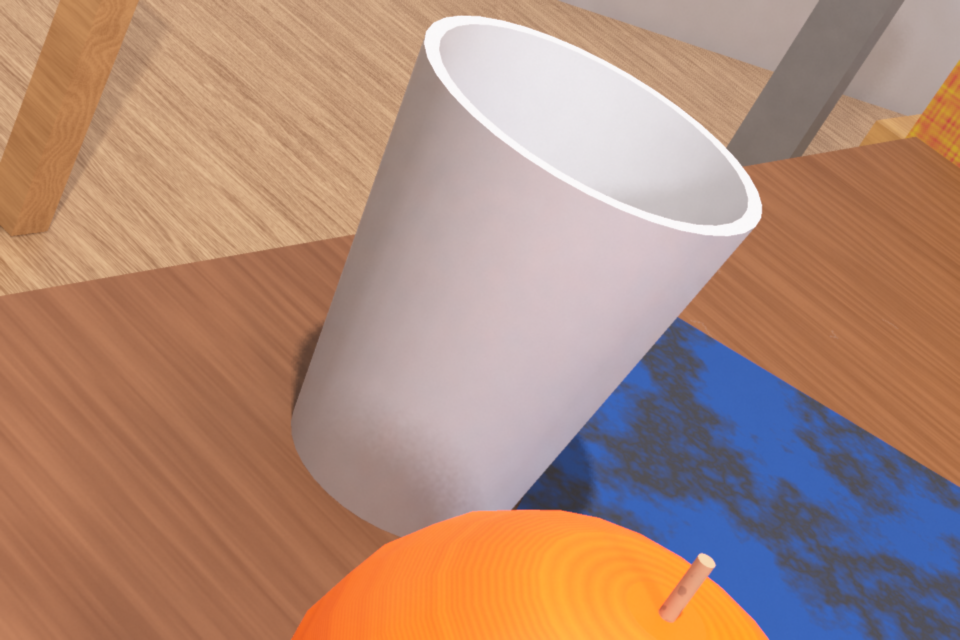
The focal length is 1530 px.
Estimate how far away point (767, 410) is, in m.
0.44
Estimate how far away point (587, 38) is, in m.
3.77
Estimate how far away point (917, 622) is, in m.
0.39
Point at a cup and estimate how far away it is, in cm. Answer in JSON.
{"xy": [507, 272], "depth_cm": 27.6}
